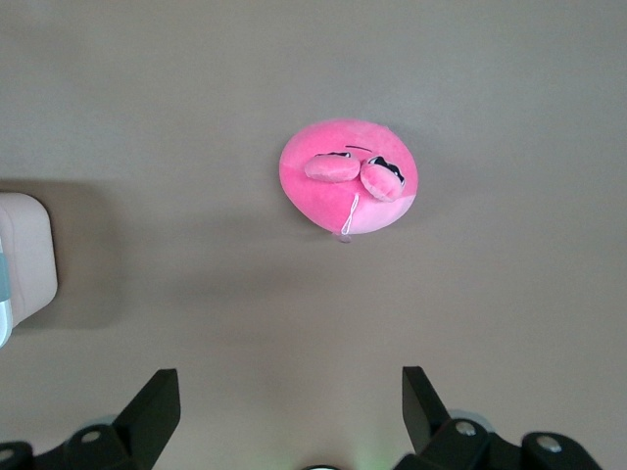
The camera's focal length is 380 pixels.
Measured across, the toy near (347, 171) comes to 17 cm.
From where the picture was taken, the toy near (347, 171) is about 41 cm away.
